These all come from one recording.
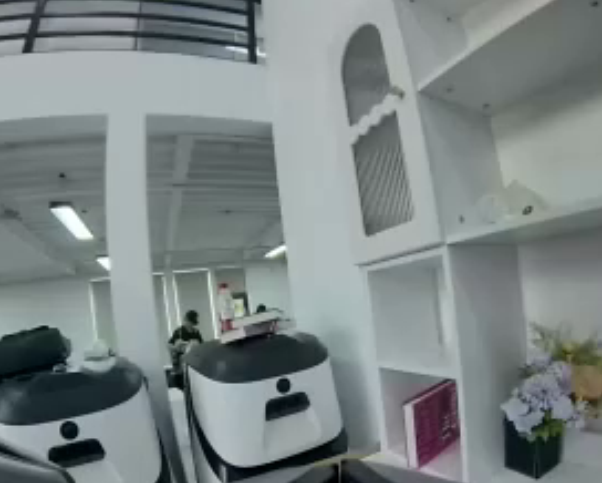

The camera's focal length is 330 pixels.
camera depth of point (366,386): 124.6 cm
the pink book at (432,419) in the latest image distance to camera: 66.4 cm
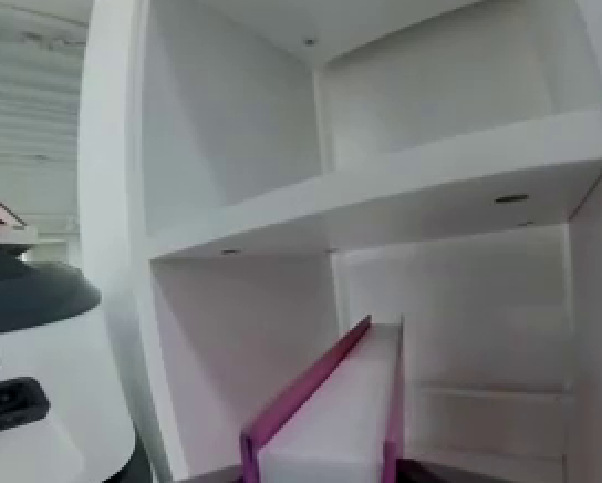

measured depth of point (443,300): 33.7 cm
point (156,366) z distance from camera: 22.6 cm
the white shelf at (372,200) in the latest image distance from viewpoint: 12.7 cm
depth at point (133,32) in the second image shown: 26.5 cm
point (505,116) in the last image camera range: 29.8 cm
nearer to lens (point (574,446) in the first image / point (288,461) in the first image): Point (574,446) in the first image
